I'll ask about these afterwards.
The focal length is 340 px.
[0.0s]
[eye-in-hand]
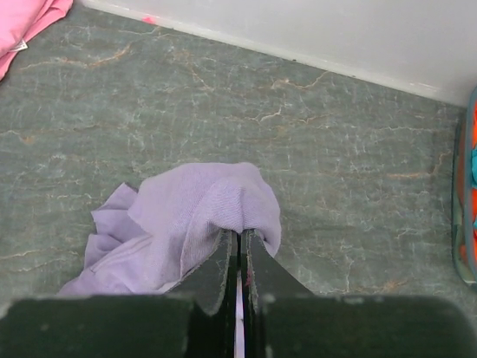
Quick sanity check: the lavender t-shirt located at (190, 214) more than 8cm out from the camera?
yep

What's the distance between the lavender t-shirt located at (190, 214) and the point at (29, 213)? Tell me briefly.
About 43.0cm, straight-line.

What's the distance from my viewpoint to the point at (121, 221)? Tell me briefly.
47.7cm from the camera.

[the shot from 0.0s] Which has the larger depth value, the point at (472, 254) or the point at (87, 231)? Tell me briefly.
The point at (87, 231), it's more distant.

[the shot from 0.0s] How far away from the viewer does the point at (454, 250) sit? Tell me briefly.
48.5cm from the camera.

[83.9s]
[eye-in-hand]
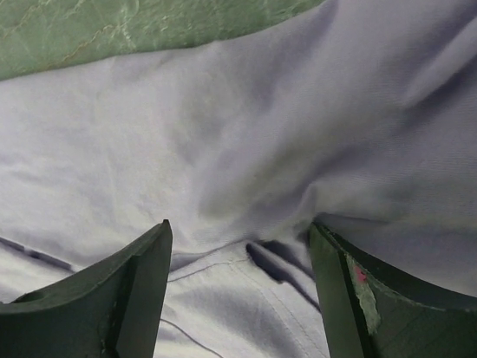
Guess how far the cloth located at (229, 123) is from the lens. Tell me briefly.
Maybe 16.2cm.

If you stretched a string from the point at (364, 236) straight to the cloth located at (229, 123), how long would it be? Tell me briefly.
The distance is about 8.0cm.

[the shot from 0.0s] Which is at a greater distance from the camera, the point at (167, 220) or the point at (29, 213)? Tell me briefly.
The point at (29, 213) is more distant.

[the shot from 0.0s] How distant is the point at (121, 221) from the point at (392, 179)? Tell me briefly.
41.4cm or so.

